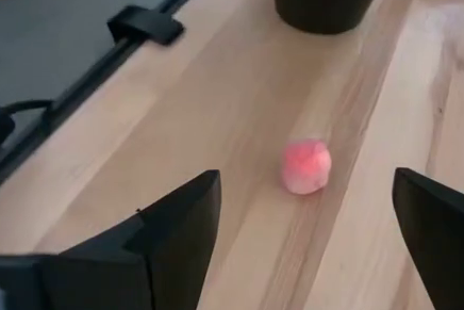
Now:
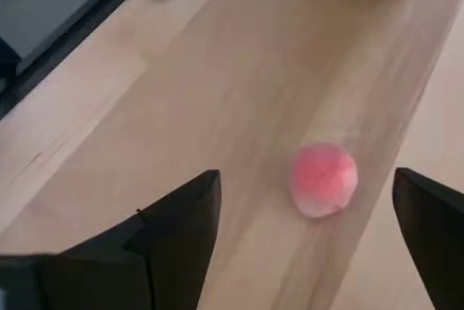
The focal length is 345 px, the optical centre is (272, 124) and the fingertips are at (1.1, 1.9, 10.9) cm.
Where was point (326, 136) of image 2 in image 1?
[305, 138]
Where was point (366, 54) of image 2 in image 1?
[330, 79]
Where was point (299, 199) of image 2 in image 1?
[290, 180]
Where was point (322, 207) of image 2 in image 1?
[308, 184]
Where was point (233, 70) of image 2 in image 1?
[228, 96]
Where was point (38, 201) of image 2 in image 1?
[78, 203]
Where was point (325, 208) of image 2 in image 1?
[310, 186]
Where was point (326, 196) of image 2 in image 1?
[309, 174]
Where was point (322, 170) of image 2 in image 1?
[305, 154]
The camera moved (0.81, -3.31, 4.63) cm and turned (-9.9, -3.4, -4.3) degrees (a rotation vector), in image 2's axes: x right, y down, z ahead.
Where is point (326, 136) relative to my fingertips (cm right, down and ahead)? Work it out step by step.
Match in image 1: (305, 138)
Lens distortion: small
Corrected for the turn = (305, 138) rotated by (9.9, 3.4, 4.3) degrees = (327, 81)
Disparity in y = 81 - 136 = -55 px
Pixels from centre = 81 - 124 = -43 px
Depth = (focal length * move down - pixels from centre * move ahead) / disparity = (345 * (-3.31) - (-43) * 4.63) / (-55) = (-1141.95 - (-199.09)) / (-55) = -942.86 / (-55) = 17.1 cm
Right of the camera = (x - centre x) * depth / focal length = (326 - 272) * 17.1 / 345 = 2.7 cm
Down from the camera = (y - centre y) * depth / focal length = (136 - 124) * 17.1 / 345 = 0.6 cm
From the fingertips = (right, down, depth) - fingertips = (2.7, 0.6, 17.1) - (1.1, 1.9, 10.9) = (1.6, -1.3, 6.2) cm
Between the fingers? no
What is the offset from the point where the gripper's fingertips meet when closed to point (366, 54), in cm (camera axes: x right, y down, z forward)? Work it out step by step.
Match in image 1: (330, 79)
Lens distortion: small
Corrected for the turn = (330, 79) rotated by (9.9, 3.4, 4.3) degrees = (360, 21)
Disparity in y = 21 - 54 = -33 px
Pixels from centre = 21 - 124 = -103 px
Depth = (focal length * move down - pixels from centre * move ahead) / disparity = (345 * (-3.31) - (-103) * 4.63) / (-33) = (-1141.95 - (-476.89)) / (-33) = -665.06 / (-33) = 20.2 cm
Right of the camera = (x - centre x) * depth / focal length = (366 - 272) * 20.2 / 345 = 5.5 cm
Down from the camera = (y - centre y) * depth / focal length = (54 - 124) * 20.2 / 345 = -4.1 cm
From the fingertips = (right, down, depth) - fingertips = (5.5, -4.1, 20.2) - (1.1, 1.9, 10.9) = (4.4, -6.0, 9.3) cm
Between the fingers? no
